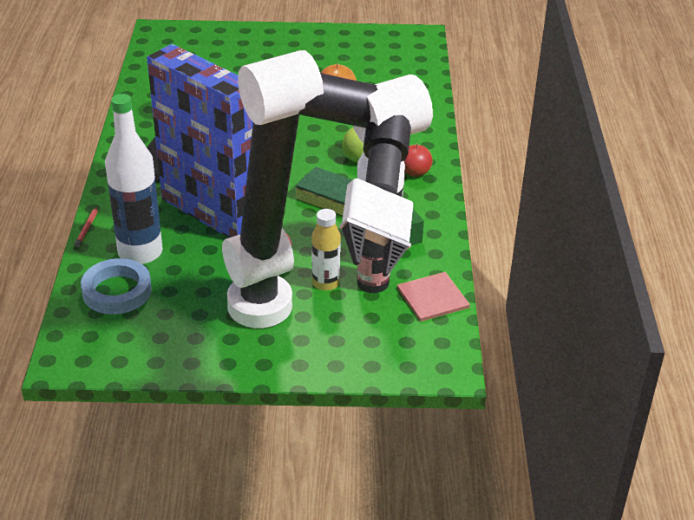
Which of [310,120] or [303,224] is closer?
[303,224]

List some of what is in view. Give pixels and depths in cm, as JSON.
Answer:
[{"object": "tile", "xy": [433, 296], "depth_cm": 190.7}, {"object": "pencil", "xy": [86, 227], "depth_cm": 203.1}]

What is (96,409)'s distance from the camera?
2.880 metres

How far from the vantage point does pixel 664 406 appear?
2.916 m

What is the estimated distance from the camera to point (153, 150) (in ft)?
7.277

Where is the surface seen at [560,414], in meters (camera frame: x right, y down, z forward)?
(0.430, 0.312, 2.354)

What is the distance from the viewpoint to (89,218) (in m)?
2.050

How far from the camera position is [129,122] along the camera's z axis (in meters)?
1.824

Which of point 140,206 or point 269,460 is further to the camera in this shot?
point 269,460

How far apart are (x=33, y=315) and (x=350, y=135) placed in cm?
134.1

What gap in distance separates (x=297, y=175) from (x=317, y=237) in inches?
13.27

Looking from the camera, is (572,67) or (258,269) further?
(572,67)

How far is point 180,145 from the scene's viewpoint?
1.986m

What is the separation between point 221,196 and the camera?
198.0 centimetres

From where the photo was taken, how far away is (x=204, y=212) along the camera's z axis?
80.35 inches

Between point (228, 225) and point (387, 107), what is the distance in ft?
1.792

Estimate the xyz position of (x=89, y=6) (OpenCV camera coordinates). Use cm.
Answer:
(-98.9, -97.6, 449.7)

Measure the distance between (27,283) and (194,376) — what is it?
1.614 meters
